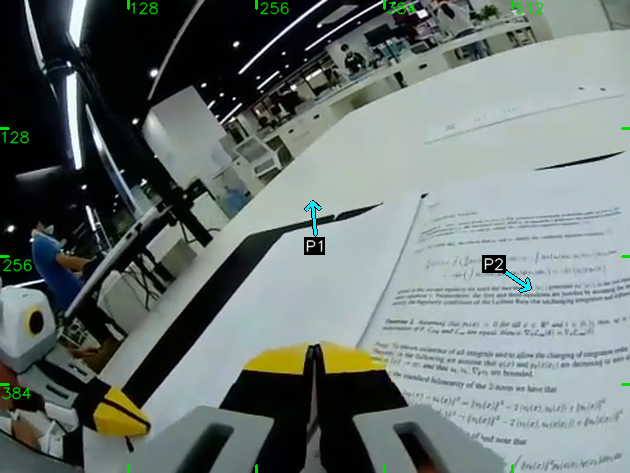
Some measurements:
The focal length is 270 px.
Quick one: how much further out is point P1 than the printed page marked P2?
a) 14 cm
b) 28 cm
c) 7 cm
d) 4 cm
b
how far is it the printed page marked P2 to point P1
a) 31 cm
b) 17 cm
a
